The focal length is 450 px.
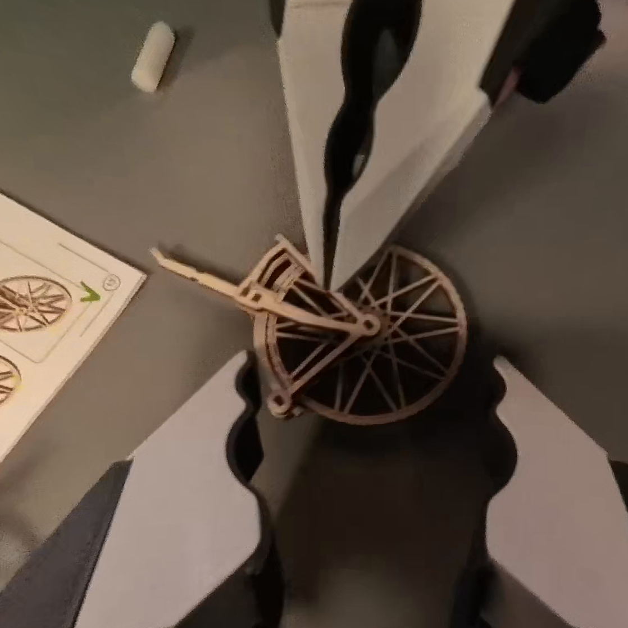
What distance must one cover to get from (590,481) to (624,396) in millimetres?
78

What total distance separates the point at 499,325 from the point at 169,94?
164mm

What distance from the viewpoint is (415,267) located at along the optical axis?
0.166 m

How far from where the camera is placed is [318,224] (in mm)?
139

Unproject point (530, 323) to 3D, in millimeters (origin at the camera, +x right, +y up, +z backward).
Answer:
(76, -4, -151)

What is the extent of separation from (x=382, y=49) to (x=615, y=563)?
149mm

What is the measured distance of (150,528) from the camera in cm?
7.5

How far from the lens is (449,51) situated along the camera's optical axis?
0.384ft

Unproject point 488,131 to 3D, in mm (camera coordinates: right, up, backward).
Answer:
(71, 70, -190)

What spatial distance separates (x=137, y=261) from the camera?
0.597 ft

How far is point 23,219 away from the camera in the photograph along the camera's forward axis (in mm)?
196

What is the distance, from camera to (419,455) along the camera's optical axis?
0.135 metres

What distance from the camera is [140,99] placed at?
218 mm
